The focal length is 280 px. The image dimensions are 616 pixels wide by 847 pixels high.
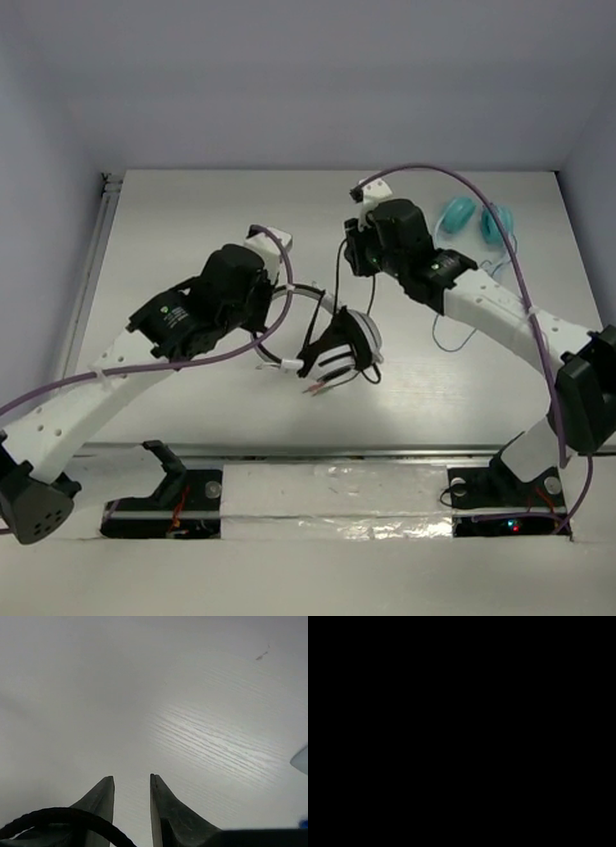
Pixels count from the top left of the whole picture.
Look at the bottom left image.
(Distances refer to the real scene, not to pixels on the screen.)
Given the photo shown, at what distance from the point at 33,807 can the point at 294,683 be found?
351 millimetres

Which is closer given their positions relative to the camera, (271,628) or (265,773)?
(265,773)

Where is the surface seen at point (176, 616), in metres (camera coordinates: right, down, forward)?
(0.028, -0.146, 0.361)

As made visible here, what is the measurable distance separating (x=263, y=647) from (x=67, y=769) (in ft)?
0.937

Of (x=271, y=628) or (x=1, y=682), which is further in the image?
(x=271, y=628)

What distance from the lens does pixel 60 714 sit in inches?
13.09

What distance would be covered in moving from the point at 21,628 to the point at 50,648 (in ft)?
0.147

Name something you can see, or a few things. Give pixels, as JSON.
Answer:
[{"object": "black cable", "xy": [99, 825]}]

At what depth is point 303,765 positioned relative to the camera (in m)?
0.334

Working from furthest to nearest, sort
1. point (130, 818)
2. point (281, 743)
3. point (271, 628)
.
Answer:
point (271, 628) > point (281, 743) > point (130, 818)

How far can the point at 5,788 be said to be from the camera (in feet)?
1.033

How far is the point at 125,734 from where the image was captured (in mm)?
334

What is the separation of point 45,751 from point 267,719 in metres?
0.270

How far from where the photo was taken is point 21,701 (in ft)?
1.089

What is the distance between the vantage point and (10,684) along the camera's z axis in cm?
33.4

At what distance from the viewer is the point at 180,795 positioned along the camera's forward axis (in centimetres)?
32.7

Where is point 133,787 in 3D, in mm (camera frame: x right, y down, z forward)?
(-24, 66, 325)

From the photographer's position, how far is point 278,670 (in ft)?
1.176
